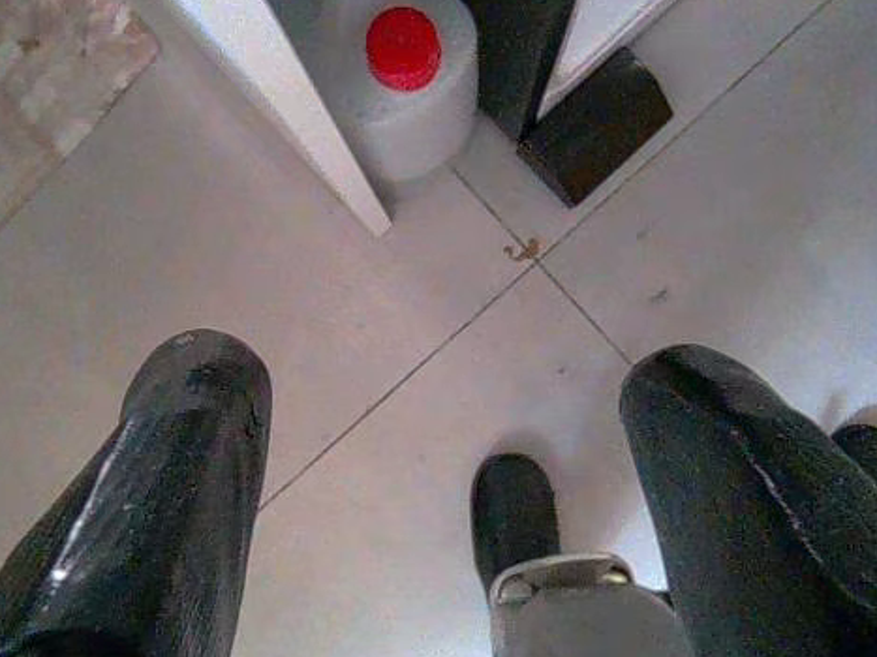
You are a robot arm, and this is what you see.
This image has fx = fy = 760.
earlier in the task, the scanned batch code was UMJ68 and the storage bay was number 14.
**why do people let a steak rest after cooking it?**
so it keeps its juices

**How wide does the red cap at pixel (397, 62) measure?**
Approximately 4.4 cm

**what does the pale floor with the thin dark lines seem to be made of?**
large smooth tiles

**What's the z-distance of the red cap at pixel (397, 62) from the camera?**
Approximately 44.3 cm

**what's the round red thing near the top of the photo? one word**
cap

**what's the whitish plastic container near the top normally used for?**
it's normally used for storing liquids.

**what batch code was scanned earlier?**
the batch code scanned earlier was UMJ68.

